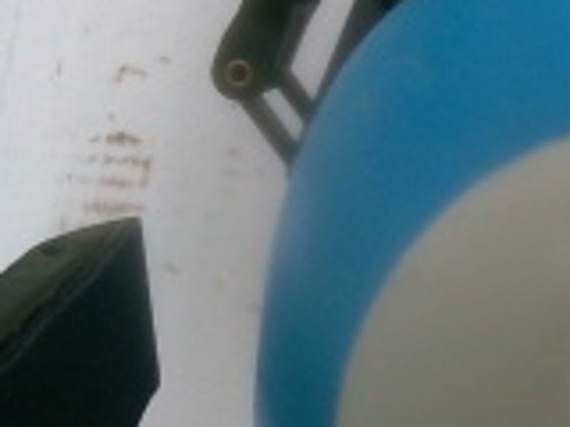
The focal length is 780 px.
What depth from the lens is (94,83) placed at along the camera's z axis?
39.7 centimetres

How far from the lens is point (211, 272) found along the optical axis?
385 mm

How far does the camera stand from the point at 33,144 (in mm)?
399

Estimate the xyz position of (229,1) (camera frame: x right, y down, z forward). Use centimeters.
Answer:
(-2.6, -10.5, 39.0)

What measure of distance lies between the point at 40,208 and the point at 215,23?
0.124 m

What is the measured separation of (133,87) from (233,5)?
0.208ft

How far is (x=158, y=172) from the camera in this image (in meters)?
0.390

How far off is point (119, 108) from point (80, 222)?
0.192ft

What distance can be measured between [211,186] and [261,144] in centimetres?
3.2

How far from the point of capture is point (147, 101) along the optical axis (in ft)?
1.289

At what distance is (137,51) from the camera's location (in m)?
0.395

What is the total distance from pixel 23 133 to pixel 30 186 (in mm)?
27

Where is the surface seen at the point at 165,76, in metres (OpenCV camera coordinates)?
(-0.057, -0.068, 0.393)

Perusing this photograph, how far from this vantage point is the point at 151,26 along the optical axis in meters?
0.395

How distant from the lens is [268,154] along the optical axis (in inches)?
15.10

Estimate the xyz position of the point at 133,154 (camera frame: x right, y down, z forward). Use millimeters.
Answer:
(-72, -29, 392)

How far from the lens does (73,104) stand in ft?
1.304
